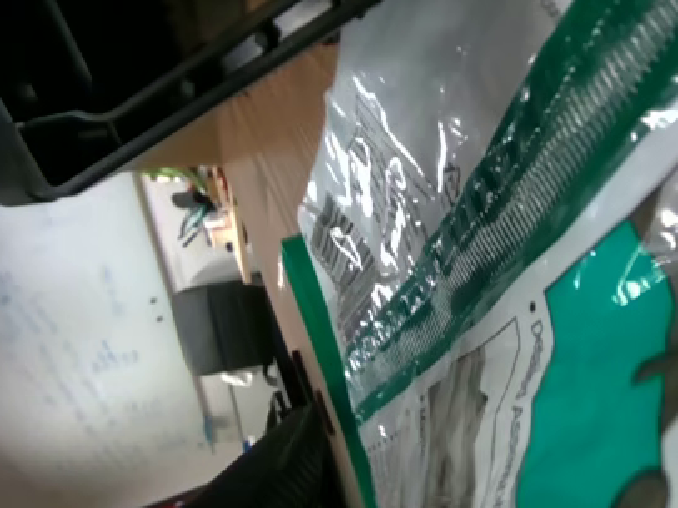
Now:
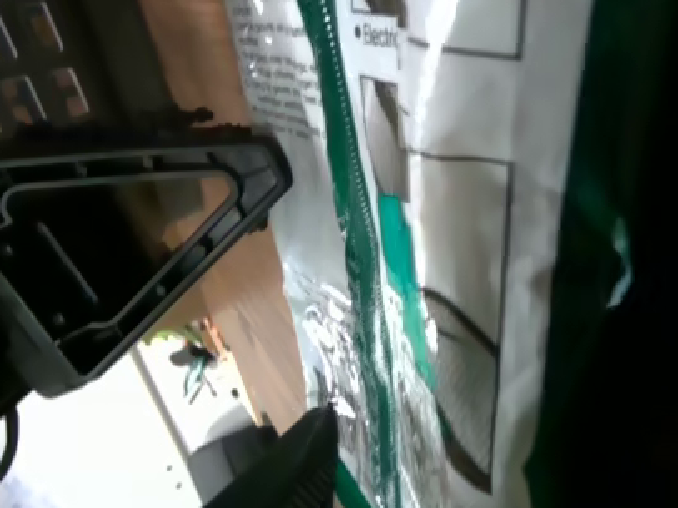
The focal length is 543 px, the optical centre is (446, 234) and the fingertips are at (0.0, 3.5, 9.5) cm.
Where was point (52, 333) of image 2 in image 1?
[14, 111]
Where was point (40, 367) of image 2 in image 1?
out of view
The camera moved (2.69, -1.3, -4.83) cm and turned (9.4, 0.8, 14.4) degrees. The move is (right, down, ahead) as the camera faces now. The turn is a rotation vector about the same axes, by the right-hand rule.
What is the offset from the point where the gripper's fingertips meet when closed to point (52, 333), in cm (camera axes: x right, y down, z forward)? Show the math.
Match in image 1: (14, 111)
Lens distortion: small
Without the rotation = (14, 111) rotated by (-9.4, -0.8, -14.4) degrees = (-1, 312)
Parallax in x = -1 - 52 = -53 px
Pixels from centre = -1 - 446 = -447 px
Depth = (focal length * move right - pixels from centre * move ahead) / parallax = (543 * 2.69 - (-447) * (-4.83)) / (-53) = (1460.67 - 2159.01) / (-53) = -698.34 / (-53) = 13.2 cm
Right of the camera = (x - centre x) * depth / focal length = (52 - 446) * 13.2 / 543 = -9.6 cm
Down from the camera = (y - centre y) * depth / focal length = (333 - 234) * 13.2 / 543 = 2.4 cm
From the fingertips = (right, down, depth) - fingertips = (-9.6, 2.4, 13.2) - (0.0, 3.5, 9.5) = (-9.6, -1.1, 3.7) cm
Between the fingers? no
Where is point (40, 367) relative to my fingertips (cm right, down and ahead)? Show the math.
Match in image 1: out of view, so can't triangulate
Depth ~ 13.6 cm
Right of the camera = (x - centre x) * depth / focal length = (40 - 446) * 13.6 / 543 = -10.2 cm
Down from the camera = (y - centre y) * depth / focal length = (367 - 234) * 13.6 / 543 = 3.3 cm
From the fingertips = (right, down, depth) - fingertips = (-10.2, 3.3, 13.6) - (0.0, 3.5, 9.5) = (-10.2, -0.2, 4.1) cm
Between the fingers? no
